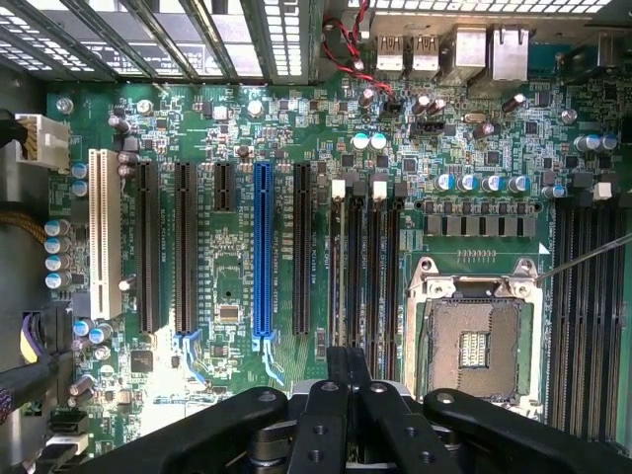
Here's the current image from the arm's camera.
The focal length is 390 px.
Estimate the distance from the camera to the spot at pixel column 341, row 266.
Roughly 20.9 cm
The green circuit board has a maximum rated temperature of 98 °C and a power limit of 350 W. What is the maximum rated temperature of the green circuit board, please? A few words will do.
98 °C
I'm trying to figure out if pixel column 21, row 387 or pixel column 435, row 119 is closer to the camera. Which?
Pixel column 21, row 387
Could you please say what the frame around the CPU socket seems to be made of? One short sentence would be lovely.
The frame seems to be made of metal.
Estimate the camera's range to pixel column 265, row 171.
Roughly 19.8 cm
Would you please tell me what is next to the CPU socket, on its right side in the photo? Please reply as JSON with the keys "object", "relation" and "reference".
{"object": "long black slots", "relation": "next to, on the right", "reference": "CPU socket"}
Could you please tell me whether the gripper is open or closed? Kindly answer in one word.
Closed
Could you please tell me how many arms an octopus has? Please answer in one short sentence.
An octopus has eight arms.
